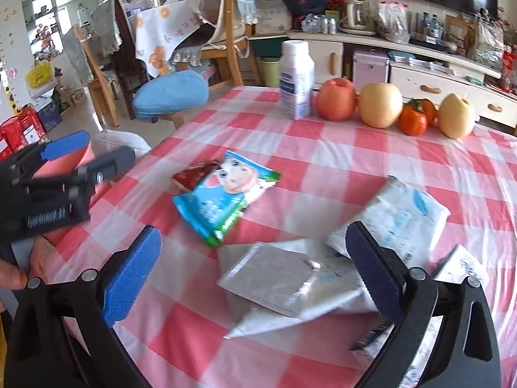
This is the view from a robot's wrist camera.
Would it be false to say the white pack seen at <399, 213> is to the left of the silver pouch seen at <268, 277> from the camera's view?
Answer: Yes
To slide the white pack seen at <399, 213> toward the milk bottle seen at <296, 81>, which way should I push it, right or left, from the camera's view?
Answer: Left
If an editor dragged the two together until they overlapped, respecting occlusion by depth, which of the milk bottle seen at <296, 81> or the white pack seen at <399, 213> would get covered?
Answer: The milk bottle
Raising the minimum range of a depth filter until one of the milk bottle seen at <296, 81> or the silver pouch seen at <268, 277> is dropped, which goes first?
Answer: The silver pouch
